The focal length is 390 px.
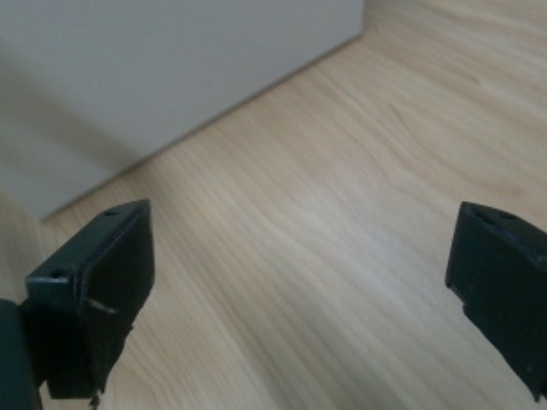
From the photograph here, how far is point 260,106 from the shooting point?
0.932ft

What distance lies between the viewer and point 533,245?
74mm

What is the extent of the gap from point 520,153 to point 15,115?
281 mm

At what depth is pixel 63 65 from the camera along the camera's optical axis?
0.20 meters

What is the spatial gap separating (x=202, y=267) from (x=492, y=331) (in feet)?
0.52

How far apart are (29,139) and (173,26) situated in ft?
0.33

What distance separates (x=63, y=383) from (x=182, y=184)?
0.19 m

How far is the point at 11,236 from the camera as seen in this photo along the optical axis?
0.24 m

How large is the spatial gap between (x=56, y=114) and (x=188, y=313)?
13.1cm

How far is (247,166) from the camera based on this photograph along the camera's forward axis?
25.4cm

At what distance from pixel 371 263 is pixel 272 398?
0.268 feet

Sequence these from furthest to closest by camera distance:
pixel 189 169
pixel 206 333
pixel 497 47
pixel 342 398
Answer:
pixel 497 47 → pixel 189 169 → pixel 206 333 → pixel 342 398

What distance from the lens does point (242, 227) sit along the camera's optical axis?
0.23 meters

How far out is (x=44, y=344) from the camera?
64 mm

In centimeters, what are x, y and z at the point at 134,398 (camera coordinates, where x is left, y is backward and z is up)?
(6.6, -18.1, -9.1)

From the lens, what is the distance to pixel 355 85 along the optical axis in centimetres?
28.4

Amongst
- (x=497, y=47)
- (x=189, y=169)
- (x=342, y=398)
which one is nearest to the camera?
(x=342, y=398)

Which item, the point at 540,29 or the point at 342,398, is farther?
the point at 540,29

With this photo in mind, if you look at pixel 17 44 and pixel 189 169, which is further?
pixel 189 169

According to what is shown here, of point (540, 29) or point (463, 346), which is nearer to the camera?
point (463, 346)

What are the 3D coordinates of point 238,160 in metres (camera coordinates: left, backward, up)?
(0.023, -0.258, 0.029)

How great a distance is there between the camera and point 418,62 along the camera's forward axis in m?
0.29

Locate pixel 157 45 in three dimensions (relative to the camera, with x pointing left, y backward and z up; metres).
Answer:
(0.066, -0.221, 0.091)
